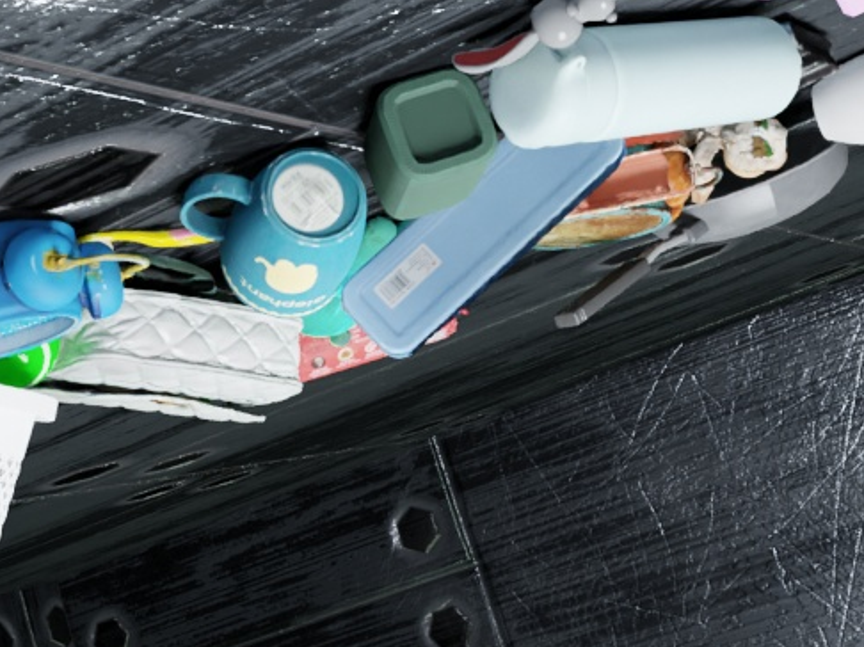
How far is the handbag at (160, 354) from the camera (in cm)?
117.2
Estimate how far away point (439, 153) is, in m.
0.936
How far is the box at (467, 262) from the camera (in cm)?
103.7
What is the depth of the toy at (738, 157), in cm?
121.0
